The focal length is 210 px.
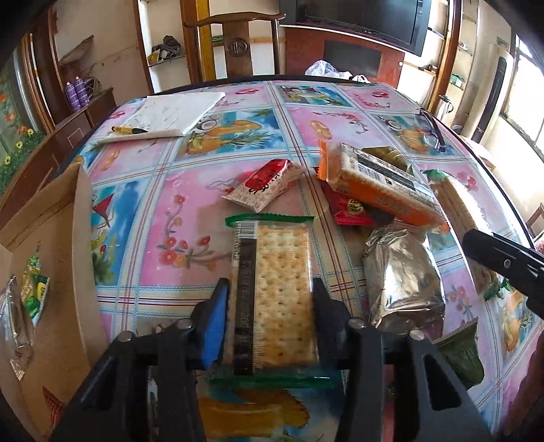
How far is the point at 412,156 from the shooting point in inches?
8.83

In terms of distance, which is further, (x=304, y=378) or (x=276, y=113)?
(x=276, y=113)

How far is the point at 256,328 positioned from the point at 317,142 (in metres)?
0.208

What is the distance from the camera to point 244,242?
12.4 cm

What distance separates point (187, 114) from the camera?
0.925 feet

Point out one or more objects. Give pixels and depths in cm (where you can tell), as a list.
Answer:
- orange cracker pack (384, 190): 13.3 cm
- dark green packet (462, 354)
- green-edged cracker pack (282, 289): 10.7 cm
- pen (129, 130): 25.7 cm
- flowered tablecloth (177, 218): 16.1 cm
- wooden chair (235, 44)

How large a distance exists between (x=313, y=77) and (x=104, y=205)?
1.689 ft

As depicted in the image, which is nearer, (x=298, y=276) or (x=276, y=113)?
(x=298, y=276)

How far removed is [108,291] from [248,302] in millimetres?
116

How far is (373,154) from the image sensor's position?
175 millimetres

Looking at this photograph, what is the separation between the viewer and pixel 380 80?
1.272 meters

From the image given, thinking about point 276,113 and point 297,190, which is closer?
point 297,190

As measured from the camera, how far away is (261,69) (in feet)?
3.780

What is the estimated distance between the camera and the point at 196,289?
127mm

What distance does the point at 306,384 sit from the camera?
8.2 cm

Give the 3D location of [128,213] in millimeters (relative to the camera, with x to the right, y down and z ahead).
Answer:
(-136, -15, 166)

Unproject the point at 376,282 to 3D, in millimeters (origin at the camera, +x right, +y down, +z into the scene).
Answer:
(63, 32, 110)

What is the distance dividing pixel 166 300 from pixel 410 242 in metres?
0.171
